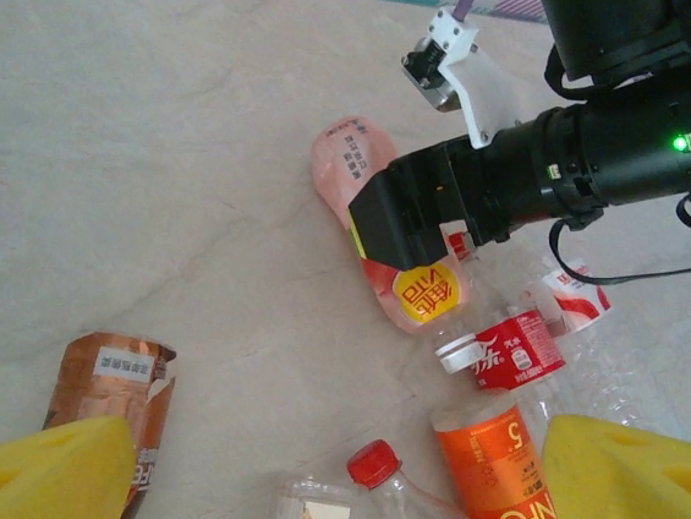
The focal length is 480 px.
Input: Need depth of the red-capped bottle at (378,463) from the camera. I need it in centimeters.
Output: The depth of the red-capped bottle at (378,463) is 28.9 cm.
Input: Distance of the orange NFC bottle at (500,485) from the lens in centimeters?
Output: The orange NFC bottle at (500,485) lies at roughly 29.7 cm from the camera.
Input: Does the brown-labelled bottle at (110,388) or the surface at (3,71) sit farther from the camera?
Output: Between the brown-labelled bottle at (110,388) and the surface at (3,71), the greater distance from the camera belongs to the surface at (3,71).
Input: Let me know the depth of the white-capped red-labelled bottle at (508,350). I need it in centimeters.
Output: The depth at the white-capped red-labelled bottle at (508,350) is 34.6 cm.
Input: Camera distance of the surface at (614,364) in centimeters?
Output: Along the camera's viewing axis, the surface at (614,364) is 44.6 cm out.
